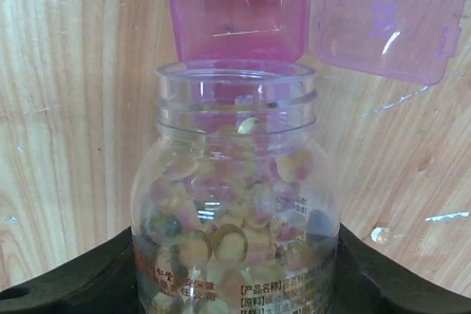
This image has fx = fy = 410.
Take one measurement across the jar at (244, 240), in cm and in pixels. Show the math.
Actual span ≈ 4.8 cm
Edges: (133, 240), (336, 240)
Span in the image = 336 − 133 = 203 px
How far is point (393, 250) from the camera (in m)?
0.235
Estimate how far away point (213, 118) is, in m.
0.082
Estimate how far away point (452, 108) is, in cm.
17.9
